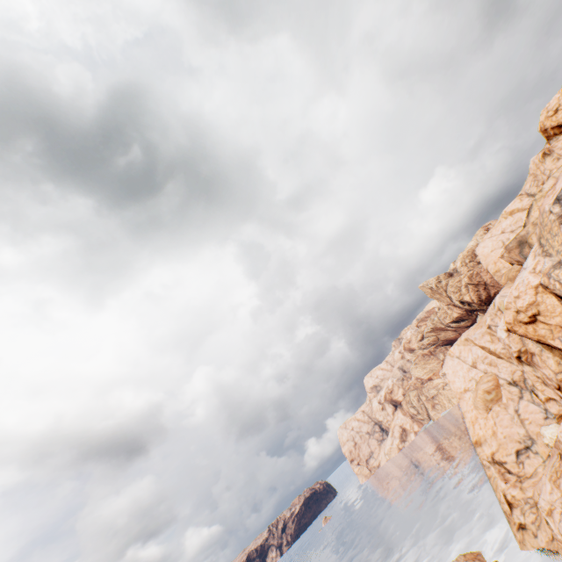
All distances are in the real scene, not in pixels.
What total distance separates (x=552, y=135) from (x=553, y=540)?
159 ft

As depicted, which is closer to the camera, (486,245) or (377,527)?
(486,245)

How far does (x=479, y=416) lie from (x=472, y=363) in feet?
25.5

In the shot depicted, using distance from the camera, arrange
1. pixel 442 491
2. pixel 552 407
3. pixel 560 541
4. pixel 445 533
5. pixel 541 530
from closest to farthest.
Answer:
pixel 560 541 < pixel 552 407 < pixel 541 530 < pixel 445 533 < pixel 442 491

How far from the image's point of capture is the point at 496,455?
4059 centimetres

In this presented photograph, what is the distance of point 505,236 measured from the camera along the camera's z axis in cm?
4566

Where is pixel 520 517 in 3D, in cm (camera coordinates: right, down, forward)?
(2906, 2874, 3412)

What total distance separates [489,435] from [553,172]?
37765 mm

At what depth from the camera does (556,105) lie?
3678cm

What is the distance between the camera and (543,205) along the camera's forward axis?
23.7 m

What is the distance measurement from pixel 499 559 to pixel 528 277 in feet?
118

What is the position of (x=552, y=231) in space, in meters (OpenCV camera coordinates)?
(21.79, -3.98, 22.53)

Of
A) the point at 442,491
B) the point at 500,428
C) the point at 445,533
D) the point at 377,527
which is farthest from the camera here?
the point at 377,527

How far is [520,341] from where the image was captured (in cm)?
2972

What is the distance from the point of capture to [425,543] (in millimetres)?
50594

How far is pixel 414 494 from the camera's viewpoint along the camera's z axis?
7494cm

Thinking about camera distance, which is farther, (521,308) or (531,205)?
(531,205)

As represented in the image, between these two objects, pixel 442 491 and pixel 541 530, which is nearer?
pixel 541 530

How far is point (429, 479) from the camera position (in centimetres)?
7538

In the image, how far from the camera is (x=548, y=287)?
23.2m

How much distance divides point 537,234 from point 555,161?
2093cm

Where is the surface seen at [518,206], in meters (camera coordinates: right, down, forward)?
(37.83, -11.82, 44.75)

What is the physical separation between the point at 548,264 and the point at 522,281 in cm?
276
